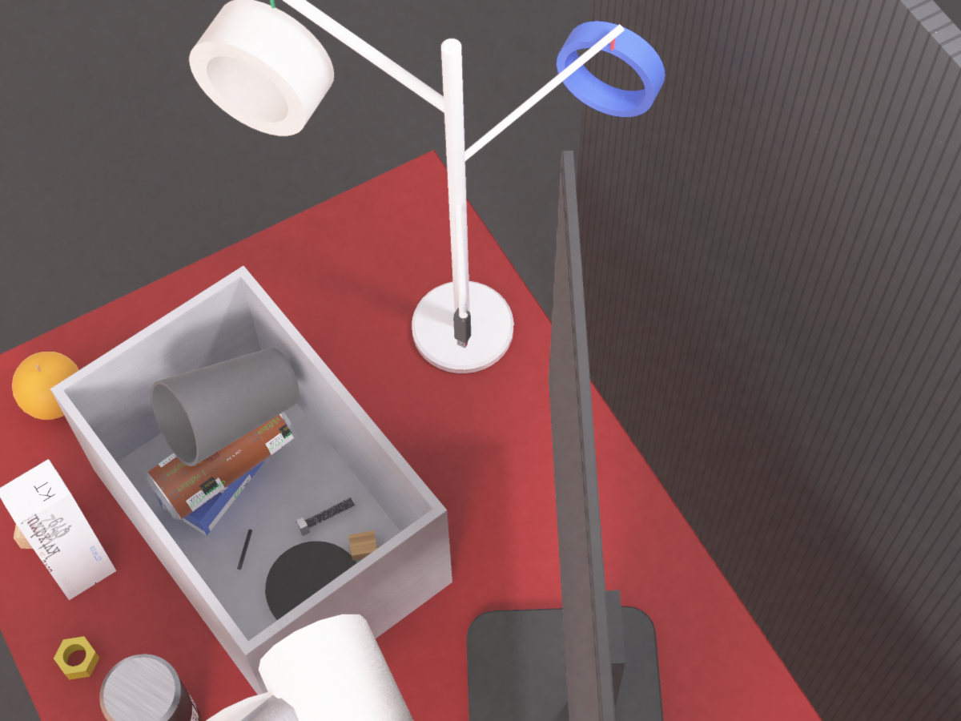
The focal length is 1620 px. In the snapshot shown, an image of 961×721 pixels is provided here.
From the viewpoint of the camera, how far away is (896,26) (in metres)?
1.174

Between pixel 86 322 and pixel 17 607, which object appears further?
pixel 86 322

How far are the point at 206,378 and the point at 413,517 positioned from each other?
0.217m

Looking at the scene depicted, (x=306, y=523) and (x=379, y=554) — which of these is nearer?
(x=379, y=554)

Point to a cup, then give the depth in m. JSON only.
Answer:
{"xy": [222, 402], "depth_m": 1.377}

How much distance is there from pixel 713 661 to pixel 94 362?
0.606 metres

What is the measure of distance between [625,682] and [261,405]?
402 mm

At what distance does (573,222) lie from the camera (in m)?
1.099

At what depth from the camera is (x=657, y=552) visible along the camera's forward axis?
1493 millimetres

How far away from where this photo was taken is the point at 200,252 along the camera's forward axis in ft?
7.838

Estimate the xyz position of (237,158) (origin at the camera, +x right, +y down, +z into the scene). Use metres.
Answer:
(-0.371, -0.309, 2.468)

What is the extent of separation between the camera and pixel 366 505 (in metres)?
1.515

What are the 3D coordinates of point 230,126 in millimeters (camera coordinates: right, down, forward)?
(-387, -361, 2496)

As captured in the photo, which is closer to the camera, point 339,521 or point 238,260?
point 339,521

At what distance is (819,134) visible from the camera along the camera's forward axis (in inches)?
53.22

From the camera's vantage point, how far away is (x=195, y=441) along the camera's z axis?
1.425 m

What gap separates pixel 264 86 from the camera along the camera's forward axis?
1.366 m

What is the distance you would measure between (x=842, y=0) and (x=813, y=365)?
45.1 centimetres
